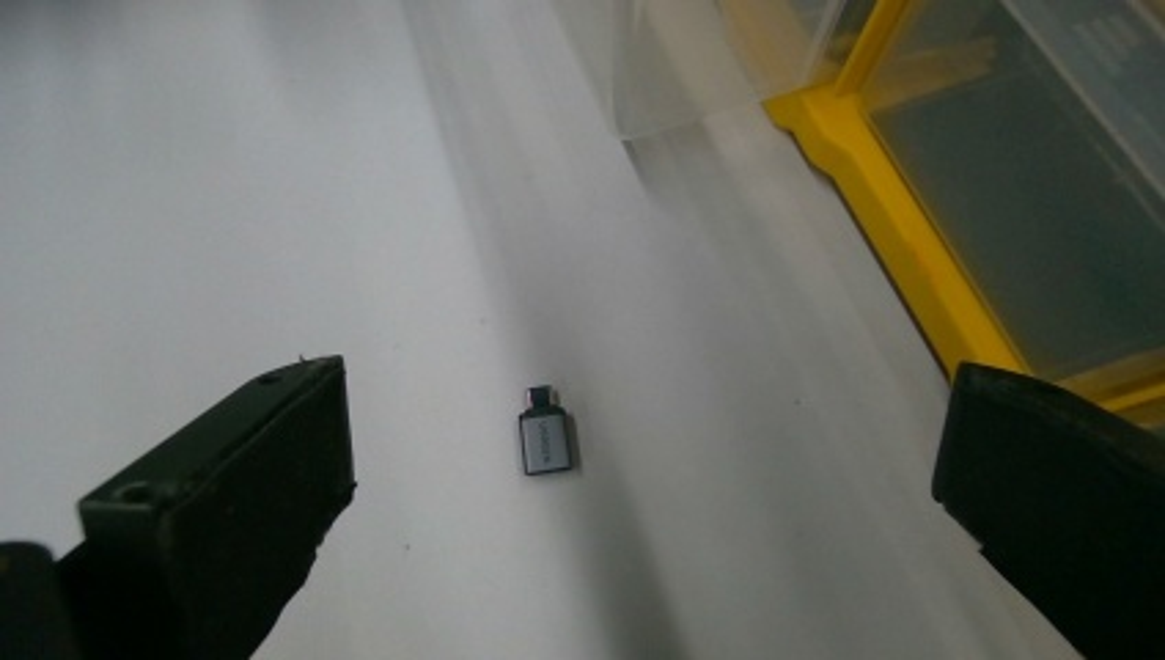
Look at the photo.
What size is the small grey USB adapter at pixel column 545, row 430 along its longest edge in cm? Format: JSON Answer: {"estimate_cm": 2.5}
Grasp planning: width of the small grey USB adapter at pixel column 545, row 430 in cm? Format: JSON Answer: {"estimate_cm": 1.4}
